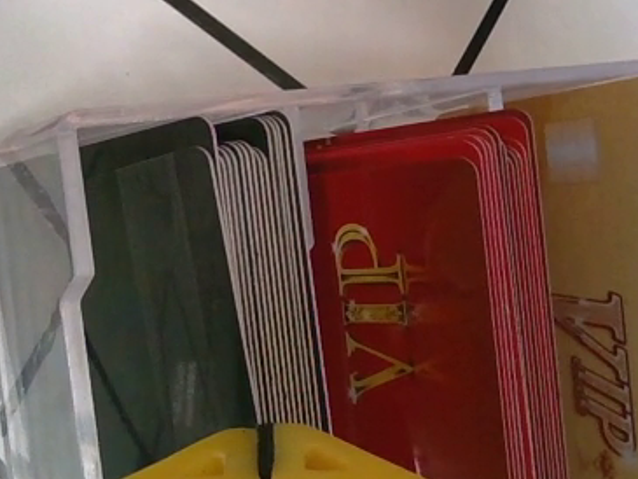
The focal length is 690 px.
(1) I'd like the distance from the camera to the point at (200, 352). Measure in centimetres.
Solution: 9.5 cm
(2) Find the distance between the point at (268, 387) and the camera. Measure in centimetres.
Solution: 9.6 cm
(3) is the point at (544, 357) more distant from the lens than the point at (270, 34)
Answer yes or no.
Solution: no
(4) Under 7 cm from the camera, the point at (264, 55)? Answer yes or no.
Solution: no
